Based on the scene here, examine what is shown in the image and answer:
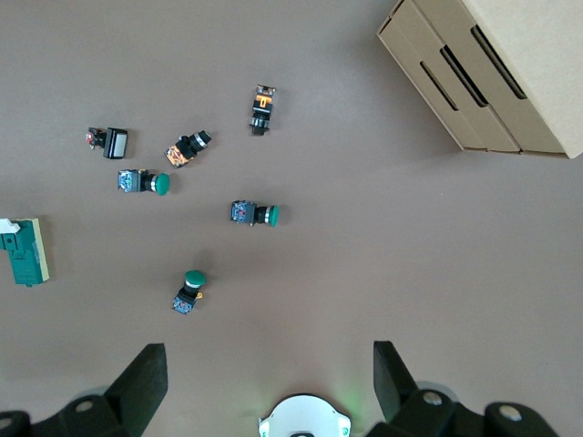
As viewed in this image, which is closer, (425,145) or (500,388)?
(425,145)

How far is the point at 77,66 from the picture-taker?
0.582m

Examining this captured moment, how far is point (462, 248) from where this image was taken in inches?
25.09

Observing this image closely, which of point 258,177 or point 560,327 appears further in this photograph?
point 560,327

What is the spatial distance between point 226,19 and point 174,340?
59.1 centimetres

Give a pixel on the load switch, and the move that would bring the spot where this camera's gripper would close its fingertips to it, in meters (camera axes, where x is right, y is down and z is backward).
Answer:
(25, 251), offset (-0.470, -0.003, -0.461)

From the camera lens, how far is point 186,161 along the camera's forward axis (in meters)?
0.589

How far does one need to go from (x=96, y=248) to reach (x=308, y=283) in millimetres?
402

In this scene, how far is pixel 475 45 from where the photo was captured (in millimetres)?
356

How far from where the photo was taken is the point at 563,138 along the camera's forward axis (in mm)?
350

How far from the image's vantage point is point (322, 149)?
60.3 centimetres

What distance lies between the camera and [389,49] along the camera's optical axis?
1.832ft

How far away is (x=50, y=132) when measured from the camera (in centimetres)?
60.7

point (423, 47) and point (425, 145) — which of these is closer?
point (423, 47)

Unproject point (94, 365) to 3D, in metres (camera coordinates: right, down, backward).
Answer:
(-0.407, 0.298, -0.713)

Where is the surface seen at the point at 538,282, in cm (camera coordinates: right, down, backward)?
(45.5, 11.7, -64.9)

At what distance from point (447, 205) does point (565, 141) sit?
10.83 inches

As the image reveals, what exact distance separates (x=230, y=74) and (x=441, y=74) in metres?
0.324
